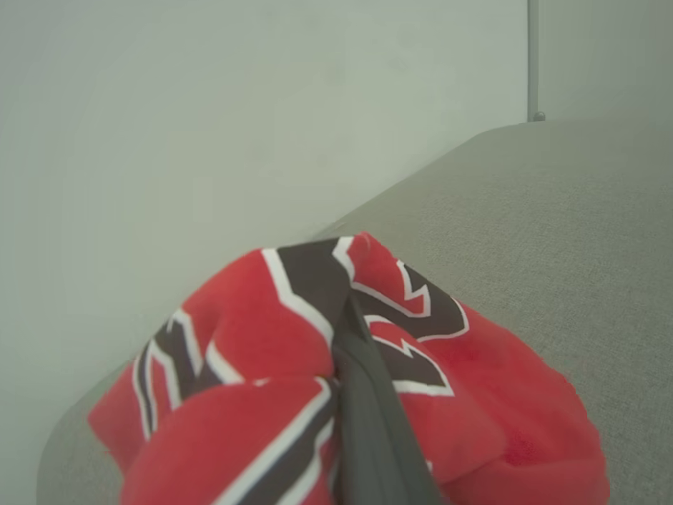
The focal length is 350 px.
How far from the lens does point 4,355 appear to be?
1.188 ft

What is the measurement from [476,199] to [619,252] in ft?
0.592

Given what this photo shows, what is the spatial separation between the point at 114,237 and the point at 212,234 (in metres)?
0.121

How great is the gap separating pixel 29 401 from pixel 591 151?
82.1 centimetres

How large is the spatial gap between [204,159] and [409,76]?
412mm

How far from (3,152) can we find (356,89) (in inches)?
18.55

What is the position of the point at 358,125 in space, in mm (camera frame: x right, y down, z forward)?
(39, -217, 607)

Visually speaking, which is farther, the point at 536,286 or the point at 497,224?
the point at 497,224

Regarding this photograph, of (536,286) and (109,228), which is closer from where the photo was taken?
(536,286)

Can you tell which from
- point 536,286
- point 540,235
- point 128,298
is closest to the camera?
point 536,286

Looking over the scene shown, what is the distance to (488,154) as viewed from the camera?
1.927 ft

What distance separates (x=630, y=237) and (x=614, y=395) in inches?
7.60

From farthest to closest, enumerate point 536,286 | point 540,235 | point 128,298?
1. point 128,298
2. point 540,235
3. point 536,286

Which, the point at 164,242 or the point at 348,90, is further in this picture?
the point at 348,90

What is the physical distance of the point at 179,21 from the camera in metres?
0.399

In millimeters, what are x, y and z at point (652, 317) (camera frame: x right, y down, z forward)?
(234, 48, 243)

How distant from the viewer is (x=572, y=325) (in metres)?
0.252

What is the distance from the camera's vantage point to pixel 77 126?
0.363 m

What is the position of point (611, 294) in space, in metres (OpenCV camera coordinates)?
(0.222, 0.033, 0.269)

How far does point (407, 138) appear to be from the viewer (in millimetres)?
688

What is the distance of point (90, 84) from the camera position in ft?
1.182

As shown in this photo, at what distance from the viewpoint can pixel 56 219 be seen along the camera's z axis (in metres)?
0.370

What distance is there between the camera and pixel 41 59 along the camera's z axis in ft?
1.079
